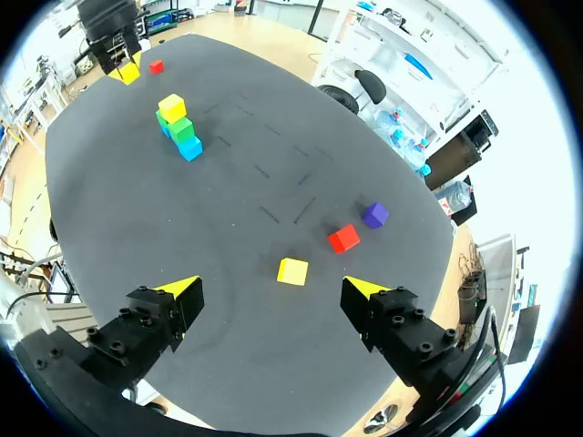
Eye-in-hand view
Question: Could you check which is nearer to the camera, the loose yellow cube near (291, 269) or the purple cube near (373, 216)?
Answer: loose yellow cube

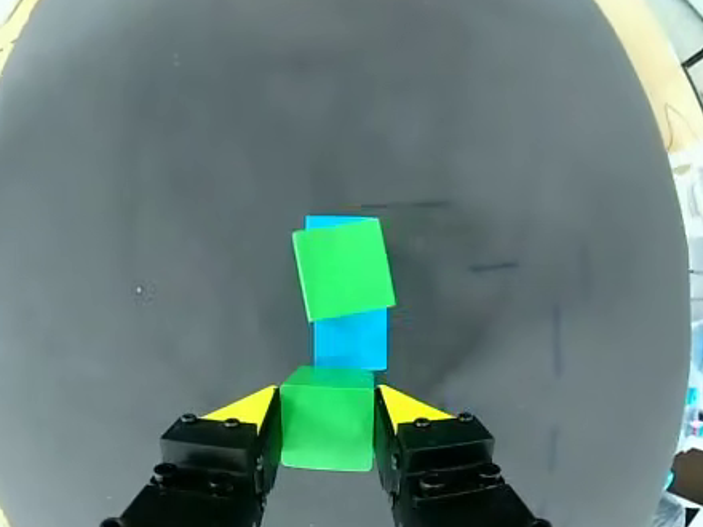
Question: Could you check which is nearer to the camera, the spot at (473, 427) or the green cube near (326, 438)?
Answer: spot at (473, 427)

